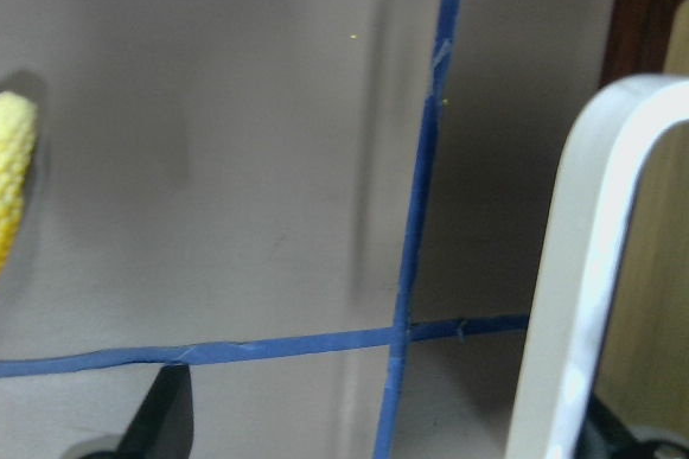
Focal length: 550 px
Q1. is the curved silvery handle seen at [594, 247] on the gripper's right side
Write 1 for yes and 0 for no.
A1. 1

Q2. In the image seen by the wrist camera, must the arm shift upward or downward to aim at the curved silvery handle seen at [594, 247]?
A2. Up.

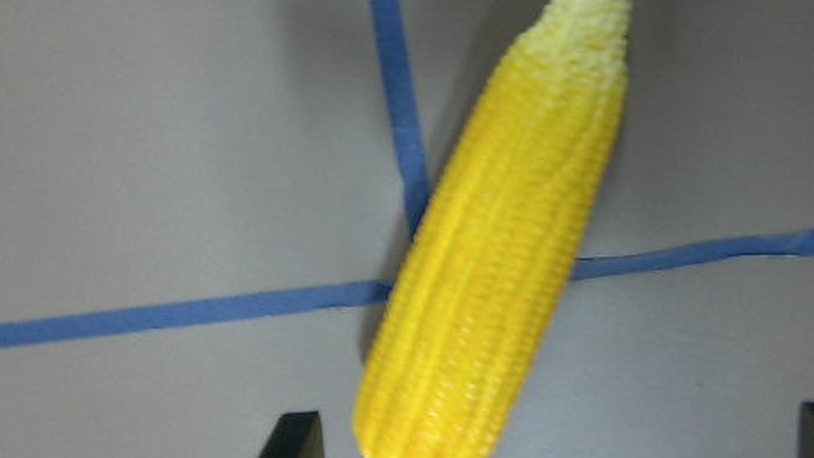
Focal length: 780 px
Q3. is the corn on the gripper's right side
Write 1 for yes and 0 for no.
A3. 0

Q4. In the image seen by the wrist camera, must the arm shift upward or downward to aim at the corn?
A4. Up.

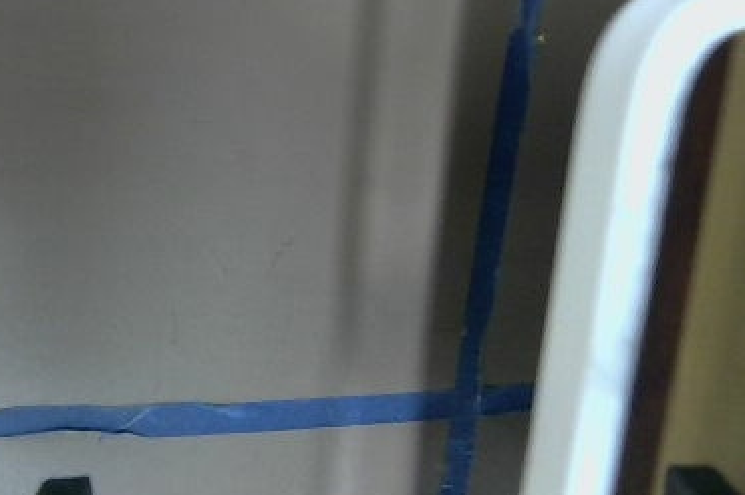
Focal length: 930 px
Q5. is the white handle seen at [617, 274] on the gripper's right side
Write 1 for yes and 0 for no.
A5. 1

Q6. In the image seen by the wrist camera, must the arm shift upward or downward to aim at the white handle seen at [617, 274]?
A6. Up.

